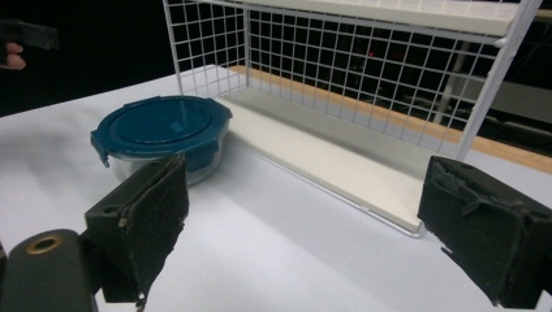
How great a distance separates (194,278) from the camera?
0.239m

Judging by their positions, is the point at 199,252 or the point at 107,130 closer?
the point at 199,252

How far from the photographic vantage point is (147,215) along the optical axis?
69mm

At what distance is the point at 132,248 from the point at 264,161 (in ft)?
1.056

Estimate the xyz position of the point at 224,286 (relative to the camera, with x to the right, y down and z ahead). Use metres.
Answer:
(-0.042, 0.109, 0.235)

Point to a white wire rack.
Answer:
[363, 83]

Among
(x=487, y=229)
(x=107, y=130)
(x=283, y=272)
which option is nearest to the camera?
(x=487, y=229)

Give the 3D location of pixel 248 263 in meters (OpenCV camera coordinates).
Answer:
(-0.025, 0.097, 0.254)

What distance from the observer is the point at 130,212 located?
0.205 feet

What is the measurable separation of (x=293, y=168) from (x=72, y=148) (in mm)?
315

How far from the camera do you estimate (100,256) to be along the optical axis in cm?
6.2

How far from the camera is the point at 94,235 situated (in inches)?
2.42

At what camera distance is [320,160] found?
370mm

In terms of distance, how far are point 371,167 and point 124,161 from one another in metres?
0.288

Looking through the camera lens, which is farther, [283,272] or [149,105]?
[149,105]

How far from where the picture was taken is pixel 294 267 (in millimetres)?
252

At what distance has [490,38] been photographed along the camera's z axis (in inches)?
7.36

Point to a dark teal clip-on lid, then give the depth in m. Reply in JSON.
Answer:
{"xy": [162, 133], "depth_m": 0.307}

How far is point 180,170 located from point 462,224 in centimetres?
8.0
